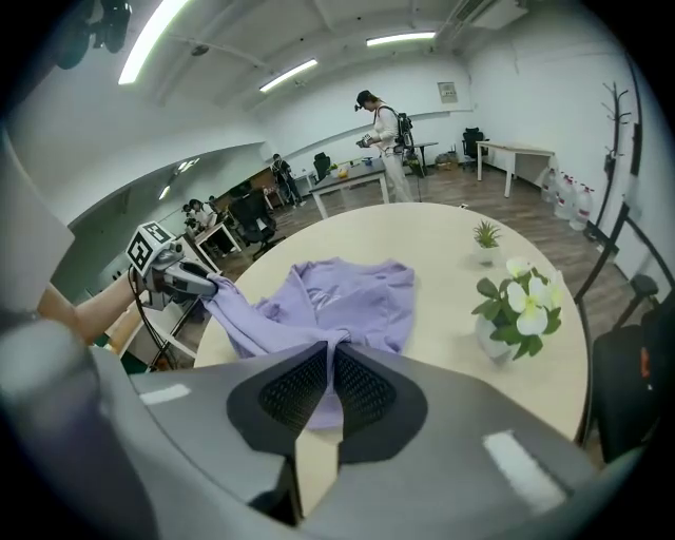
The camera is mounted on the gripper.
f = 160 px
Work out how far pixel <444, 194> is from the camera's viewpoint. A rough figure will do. around 220 cm
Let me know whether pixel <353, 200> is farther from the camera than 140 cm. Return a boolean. true
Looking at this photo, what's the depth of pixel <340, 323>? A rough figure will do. around 29 cm
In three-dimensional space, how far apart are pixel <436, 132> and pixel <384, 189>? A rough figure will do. around 367 cm
